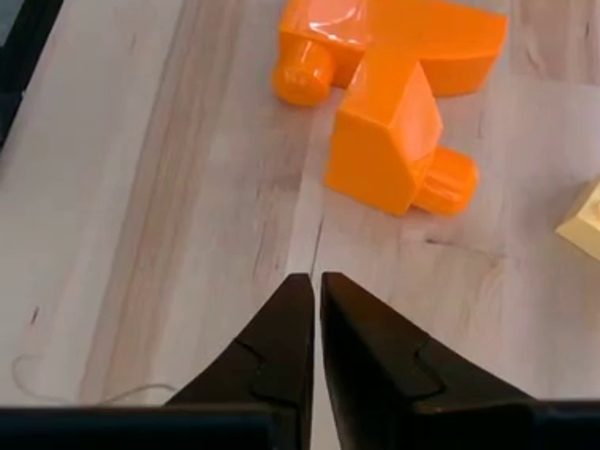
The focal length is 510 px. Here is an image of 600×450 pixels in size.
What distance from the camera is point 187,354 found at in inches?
8.03

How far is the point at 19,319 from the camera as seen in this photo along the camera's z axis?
20.6cm

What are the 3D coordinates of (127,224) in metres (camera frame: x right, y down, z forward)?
(-0.075, 0.000, 0.222)

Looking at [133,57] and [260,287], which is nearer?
[260,287]

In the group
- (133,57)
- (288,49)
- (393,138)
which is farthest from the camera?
(133,57)

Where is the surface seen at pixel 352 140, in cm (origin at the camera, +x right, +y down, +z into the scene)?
(1.8, -3.0, 18.6)

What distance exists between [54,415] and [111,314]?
185mm

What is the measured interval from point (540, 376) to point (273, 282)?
11.1cm

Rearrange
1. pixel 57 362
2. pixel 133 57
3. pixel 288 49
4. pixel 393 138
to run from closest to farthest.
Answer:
pixel 393 138
pixel 57 362
pixel 288 49
pixel 133 57

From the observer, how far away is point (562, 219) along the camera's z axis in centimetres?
22.6

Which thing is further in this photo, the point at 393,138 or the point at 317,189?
the point at 317,189

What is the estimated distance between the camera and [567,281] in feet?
0.71

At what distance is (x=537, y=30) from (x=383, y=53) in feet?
0.42

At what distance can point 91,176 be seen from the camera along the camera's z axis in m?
0.23

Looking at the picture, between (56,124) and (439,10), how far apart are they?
0.597 feet

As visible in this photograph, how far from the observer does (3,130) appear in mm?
229

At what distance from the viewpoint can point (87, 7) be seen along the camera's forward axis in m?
0.26

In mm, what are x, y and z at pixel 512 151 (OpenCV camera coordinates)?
(96, -34, 237)

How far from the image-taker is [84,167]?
0.755 ft

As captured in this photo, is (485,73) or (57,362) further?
(485,73)

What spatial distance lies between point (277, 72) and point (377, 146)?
0.229ft

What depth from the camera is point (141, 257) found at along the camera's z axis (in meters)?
0.22

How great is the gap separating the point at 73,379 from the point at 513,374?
0.565ft
